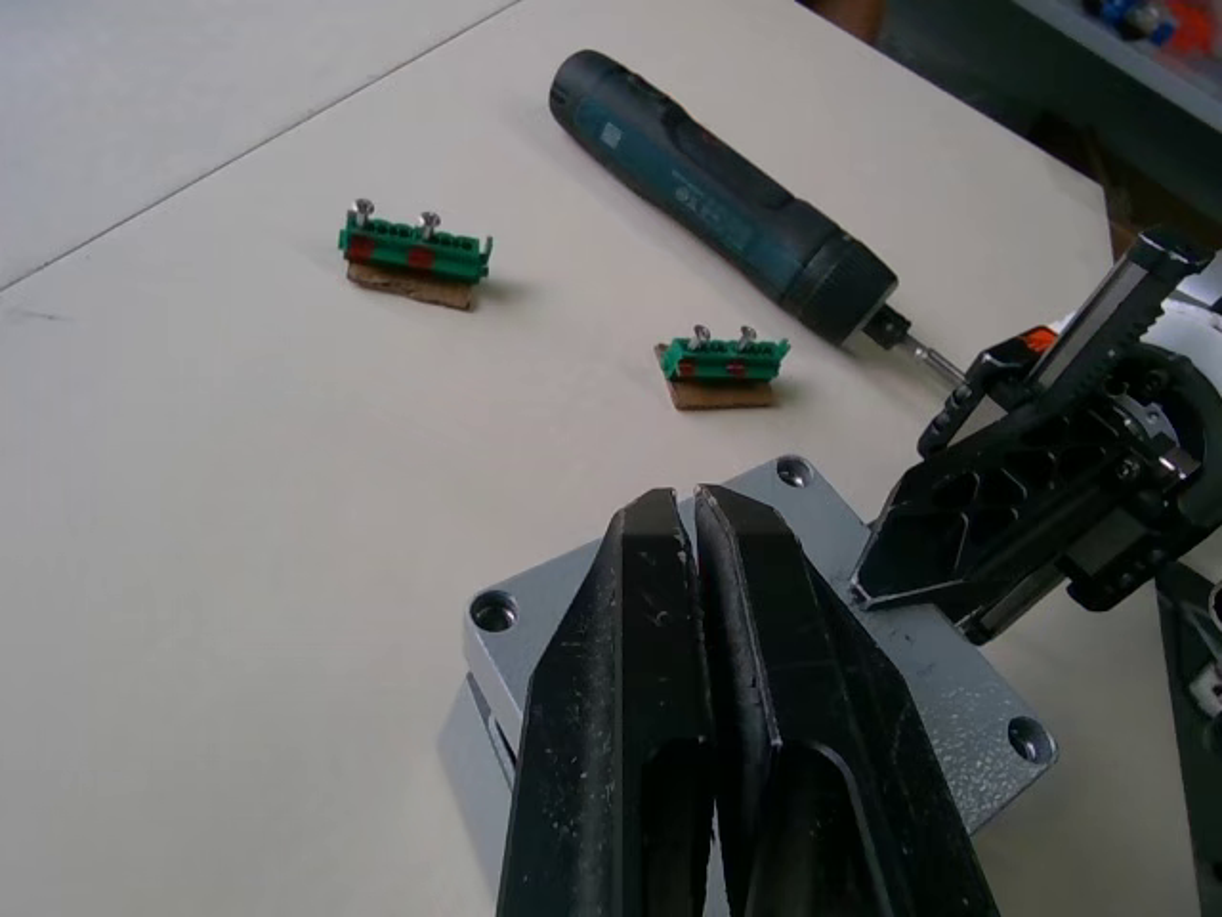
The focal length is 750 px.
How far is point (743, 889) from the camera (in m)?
0.061
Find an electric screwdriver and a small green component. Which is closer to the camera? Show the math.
Electric screwdriver: at (804, 262), depth ≈ 29.1 cm
Small green component: at (701, 362), depth ≈ 25.6 cm
Compare the depths: 25.6 < 29.1
Answer: small green component
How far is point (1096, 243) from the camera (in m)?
0.437
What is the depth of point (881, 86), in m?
0.450
